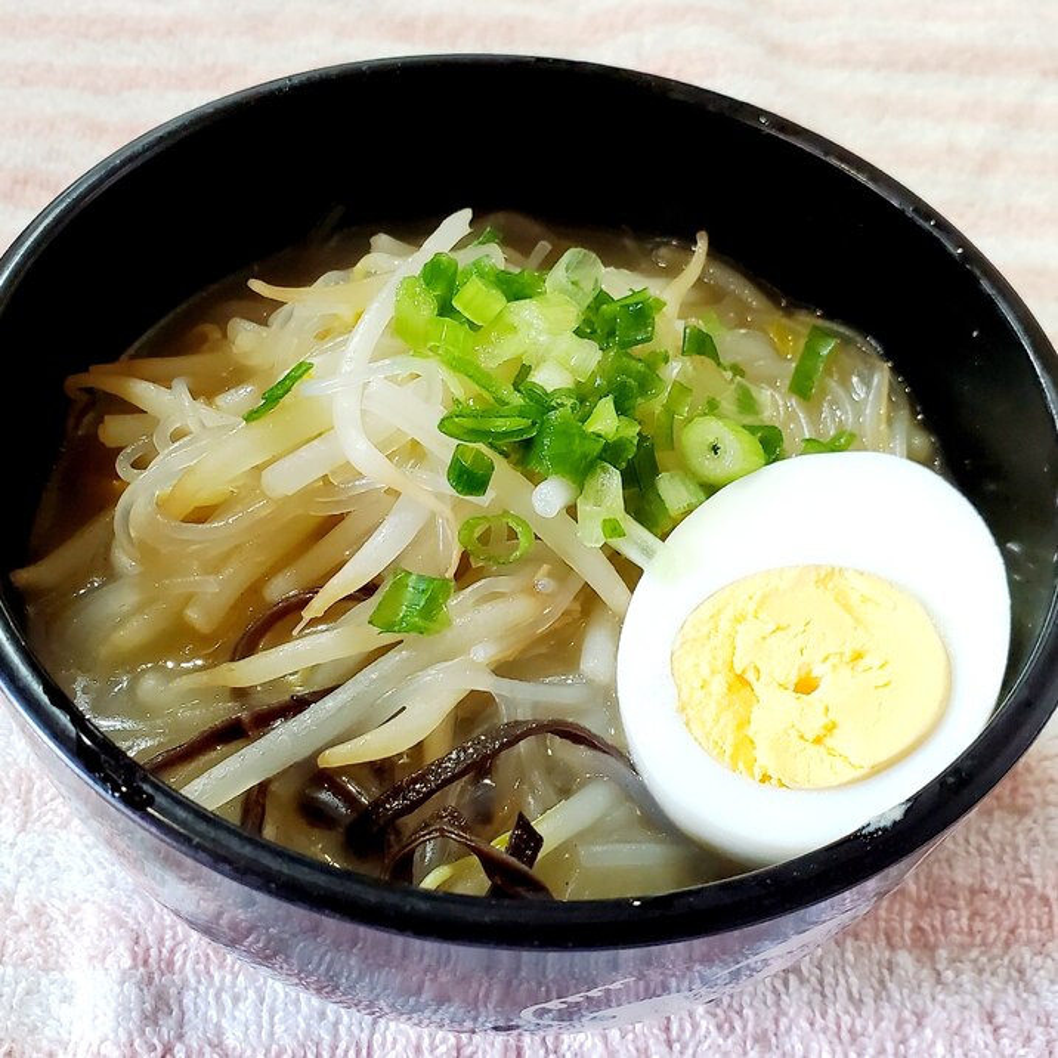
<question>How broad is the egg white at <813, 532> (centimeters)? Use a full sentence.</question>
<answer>From the image, the width of the egg white at <813, 532> is estimated at 4.3 cm.</answer>
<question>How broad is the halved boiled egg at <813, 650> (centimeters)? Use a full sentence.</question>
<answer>From the image, the width of the halved boiled egg at <813, 650> is estimated at 4.2 cm.</answer>
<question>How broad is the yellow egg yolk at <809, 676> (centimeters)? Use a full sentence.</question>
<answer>From the image, the width of the yellow egg yolk at <809, 676> is estimated at 3.1 cm.</answer>
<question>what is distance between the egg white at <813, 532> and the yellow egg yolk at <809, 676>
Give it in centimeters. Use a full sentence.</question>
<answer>The real-world distance between the egg white at <813, 532> and the yellow egg yolk at <809, 676> is approximately 2.1 cm.</answer>
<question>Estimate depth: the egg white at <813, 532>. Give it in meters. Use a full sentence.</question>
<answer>The range from the camera to the egg white at <813, 532> is 0.233 m.</answer>
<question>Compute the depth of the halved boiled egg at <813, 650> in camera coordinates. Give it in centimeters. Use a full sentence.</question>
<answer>Looking through the camera, the halved boiled egg at <813, 650> is about 22.1 cm away.</answer>
